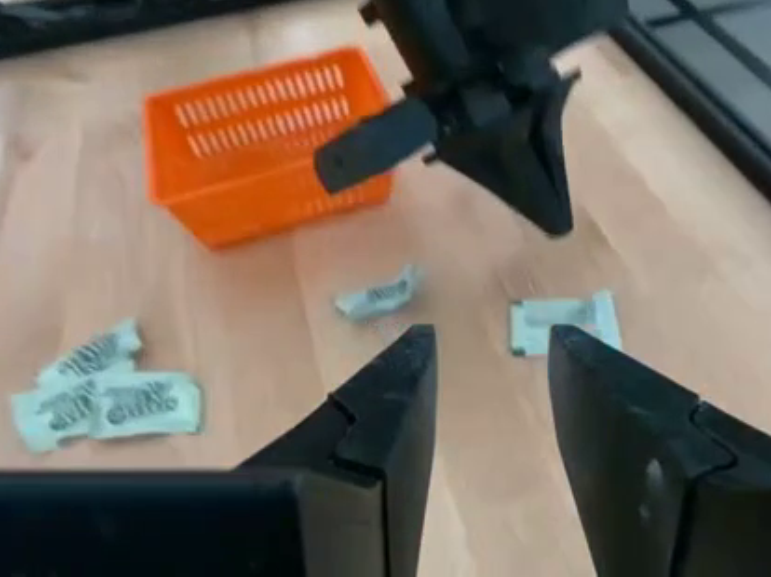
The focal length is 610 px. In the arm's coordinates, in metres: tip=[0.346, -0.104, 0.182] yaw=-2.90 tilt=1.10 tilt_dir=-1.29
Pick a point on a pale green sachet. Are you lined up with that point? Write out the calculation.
Pale green sachet: pixel (149, 401)
Going straight down, the gripper lands: below the picture
Error right in the picture ≈ -0.168 m
Error up in the picture ≈ 0.088 m
Picture right, in the arm's axes = (cos(yaw), sin(yaw)) = (cos(-2.90), sin(-2.90)) = (-0.971, -0.239)
Picture up, in the arm's axes = (-sin(yaw), cos(yaw)) = (0.239, -0.971)
Move = error right * picture right + error up * picture up = -0.168 * (-0.971, -0.239) + 0.088 * (0.239, -0.971) = (0.184, -0.045) m
New position = tip + move = (0.346, -0.104) + (0.184, -0.045) = (0.530, -0.149) m
Distance to move = sqrt(0.184^2 + (-0.045)^2) = 0.189 m
Lined up (within 0.02 m)? 0.189 >= 0.02, so no
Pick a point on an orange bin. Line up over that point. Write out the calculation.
Orange bin: pixel (239, 127)
Going straight down, the gripper lands: below the picture
Error right in the picture ≈ -0.160 m
Error up in the picture ≈ 0.290 m
Picture right, in the arm's axes = (cos(yaw), sin(yaw)) = (cos(-2.90), sin(-2.90)) = (-0.971, -0.239)
Picture up, in the arm's axes = (-sin(yaw), cos(yaw)) = (0.239, -0.971)
Move = error right * picture right + error up * picture up = -0.160 * (-0.971, -0.239) + 0.290 * (0.239, -0.971) = (0.225, -0.243) m
New position = tip + move = (0.346, -0.104) + (0.225, -0.243) = (0.571, -0.347) m
Distance to move = sqrt(0.225^2 + (-0.243)^2) = 0.331 m
Already lined up (within 0.02 m)? 0.331 >= 0.02, so no
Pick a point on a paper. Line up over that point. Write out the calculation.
Paper: pixel (377, 300)
Going straight down, the gripper lands: below the picture
Error right in the picture ≈ -0.055 m
Error up in the picture ≈ 0.148 m
Picture right, in the arm's axes = (cos(yaw), sin(yaw)) = (cos(-2.90), sin(-2.90)) = (-0.971, -0.239)
Picture up, in the arm's axes = (-sin(yaw), cos(yaw)) = (0.239, -0.971)
Move = error right * picture right + error up * picture up = -0.055 * (-0.971, -0.239) + 0.148 * (0.239, -0.971) = (0.089, -0.131) m
New position = tip + move = (0.346, -0.104) + (0.089, -0.131) = (0.435, -0.235) m
Distance to move = sqrt(0.089^2 + (-0.131)^2) = 0.158 m
Already lined up (within 0.02 m)? 0.158 >= 0.02, so no
